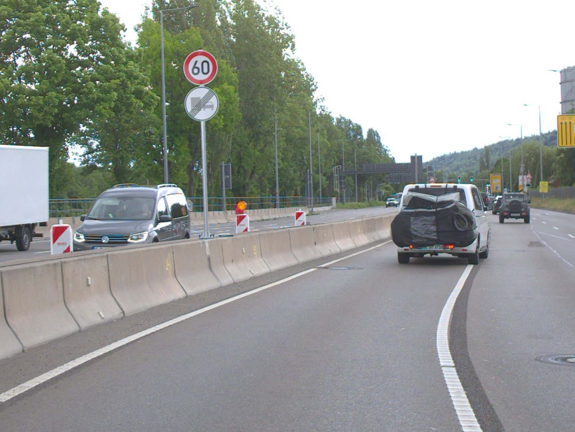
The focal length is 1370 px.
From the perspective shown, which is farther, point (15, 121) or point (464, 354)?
point (15, 121)

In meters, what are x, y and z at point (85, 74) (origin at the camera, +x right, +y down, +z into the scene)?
(-9.90, -6.87, 66.81)

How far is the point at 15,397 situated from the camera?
409 inches

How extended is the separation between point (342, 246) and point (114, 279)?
1973 cm

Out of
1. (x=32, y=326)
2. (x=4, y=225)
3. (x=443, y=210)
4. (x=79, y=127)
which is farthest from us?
(x=79, y=127)

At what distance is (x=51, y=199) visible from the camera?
40936 mm

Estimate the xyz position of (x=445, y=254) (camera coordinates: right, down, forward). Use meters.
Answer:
(3.51, 0.85, 30.56)

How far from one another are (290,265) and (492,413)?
18455 mm

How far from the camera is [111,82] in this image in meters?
66.0

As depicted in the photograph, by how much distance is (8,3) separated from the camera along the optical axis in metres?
62.9

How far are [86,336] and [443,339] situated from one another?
12.9 ft

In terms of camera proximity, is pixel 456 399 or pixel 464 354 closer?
pixel 456 399

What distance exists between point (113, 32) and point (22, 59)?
442cm

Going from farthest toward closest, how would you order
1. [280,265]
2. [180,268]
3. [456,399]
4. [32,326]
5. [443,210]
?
[443,210], [280,265], [180,268], [32,326], [456,399]

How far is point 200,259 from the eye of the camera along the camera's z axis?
21534 millimetres

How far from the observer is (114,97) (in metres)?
61.7

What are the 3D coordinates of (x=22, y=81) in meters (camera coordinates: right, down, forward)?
(-11.53, -5.82, 59.40)

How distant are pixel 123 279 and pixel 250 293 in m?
4.51

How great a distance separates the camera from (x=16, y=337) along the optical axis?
12875mm

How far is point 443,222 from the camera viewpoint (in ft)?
96.9

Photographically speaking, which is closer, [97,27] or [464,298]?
[464,298]

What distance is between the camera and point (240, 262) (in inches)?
963

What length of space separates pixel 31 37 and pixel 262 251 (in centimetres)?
3815
